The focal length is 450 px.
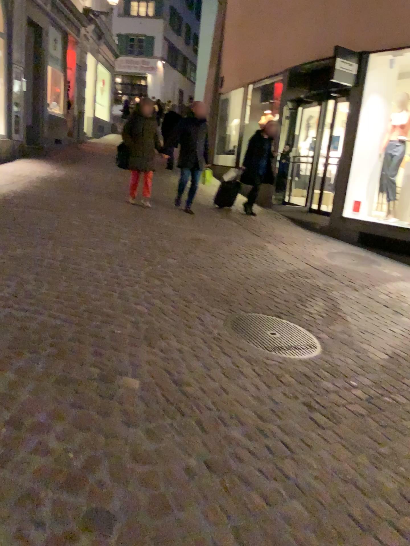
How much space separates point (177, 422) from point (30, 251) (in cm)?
244

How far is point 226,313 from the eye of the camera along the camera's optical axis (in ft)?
11.3

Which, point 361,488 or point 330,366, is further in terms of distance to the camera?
point 330,366

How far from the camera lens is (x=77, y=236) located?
457cm

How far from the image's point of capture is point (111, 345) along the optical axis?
2564 millimetres

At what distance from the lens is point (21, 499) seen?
1.45 metres

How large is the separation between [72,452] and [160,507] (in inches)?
15.6

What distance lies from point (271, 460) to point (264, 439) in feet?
0.46

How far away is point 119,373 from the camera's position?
230 cm

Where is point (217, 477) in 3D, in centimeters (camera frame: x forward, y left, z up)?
(175, -5, -82)

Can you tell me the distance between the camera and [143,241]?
16.1ft

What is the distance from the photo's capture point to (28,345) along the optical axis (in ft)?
7.81

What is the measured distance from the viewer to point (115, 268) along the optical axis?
3875 mm

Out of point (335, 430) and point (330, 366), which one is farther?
point (330, 366)

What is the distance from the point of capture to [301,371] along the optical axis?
2.78 meters

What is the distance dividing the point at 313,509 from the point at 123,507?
0.71 metres

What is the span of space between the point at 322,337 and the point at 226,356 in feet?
3.27

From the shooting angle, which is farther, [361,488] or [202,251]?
[202,251]

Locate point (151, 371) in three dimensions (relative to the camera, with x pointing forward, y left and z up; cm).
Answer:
(239, 28, -55)

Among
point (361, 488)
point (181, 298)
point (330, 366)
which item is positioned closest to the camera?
point (361, 488)

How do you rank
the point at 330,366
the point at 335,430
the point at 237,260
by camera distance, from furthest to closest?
the point at 237,260 → the point at 330,366 → the point at 335,430

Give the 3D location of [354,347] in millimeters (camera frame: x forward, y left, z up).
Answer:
(3348, -1115, -599)

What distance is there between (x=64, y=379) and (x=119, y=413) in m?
0.35
